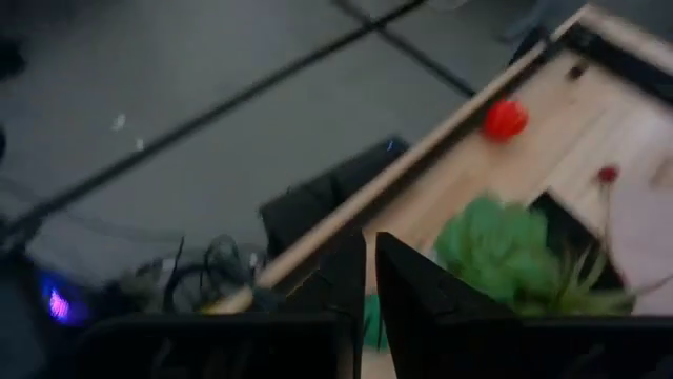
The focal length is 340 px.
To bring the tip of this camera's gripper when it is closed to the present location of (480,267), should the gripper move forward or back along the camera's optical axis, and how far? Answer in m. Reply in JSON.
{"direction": "forward", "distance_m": 0.158}

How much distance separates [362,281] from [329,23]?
2146 mm

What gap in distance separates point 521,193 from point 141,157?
1.473 m

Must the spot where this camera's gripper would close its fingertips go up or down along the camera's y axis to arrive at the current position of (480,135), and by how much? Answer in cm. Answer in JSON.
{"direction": "up", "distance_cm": 11.0}

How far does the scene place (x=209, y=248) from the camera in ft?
4.089

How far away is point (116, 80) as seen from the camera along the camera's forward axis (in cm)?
164.9

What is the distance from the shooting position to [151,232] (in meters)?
1.282

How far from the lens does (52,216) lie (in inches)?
50.88

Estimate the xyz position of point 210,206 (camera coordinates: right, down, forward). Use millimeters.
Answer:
(-509, 56, 1350)

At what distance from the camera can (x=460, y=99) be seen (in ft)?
5.678

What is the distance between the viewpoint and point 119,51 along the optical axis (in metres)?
1.752

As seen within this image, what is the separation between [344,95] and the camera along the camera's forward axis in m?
1.691

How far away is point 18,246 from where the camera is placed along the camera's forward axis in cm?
60.1

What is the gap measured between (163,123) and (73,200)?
0.475 meters

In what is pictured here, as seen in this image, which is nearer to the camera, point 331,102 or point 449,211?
point 449,211

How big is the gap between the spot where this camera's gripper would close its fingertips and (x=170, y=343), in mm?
79

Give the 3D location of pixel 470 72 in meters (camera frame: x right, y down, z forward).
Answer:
(0.716, -0.655, 1.840)

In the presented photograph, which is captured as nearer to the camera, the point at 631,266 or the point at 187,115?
the point at 631,266

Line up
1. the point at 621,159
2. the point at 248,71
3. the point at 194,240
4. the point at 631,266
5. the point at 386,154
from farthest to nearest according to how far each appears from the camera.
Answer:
1. the point at 248,71
2. the point at 194,240
3. the point at 386,154
4. the point at 621,159
5. the point at 631,266

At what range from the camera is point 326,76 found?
1.751m

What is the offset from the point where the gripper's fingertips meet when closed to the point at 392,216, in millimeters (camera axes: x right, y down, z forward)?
(63, 13, 351)

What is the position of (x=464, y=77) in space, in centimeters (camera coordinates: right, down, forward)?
(67.1, -61.7, 181.4)

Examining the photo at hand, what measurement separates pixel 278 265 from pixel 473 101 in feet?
1.328

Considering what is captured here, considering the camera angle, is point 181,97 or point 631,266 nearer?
point 631,266

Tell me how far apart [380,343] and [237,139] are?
131.5 centimetres

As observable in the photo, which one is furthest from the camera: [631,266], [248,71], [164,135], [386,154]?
[248,71]

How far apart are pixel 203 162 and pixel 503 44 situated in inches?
70.33
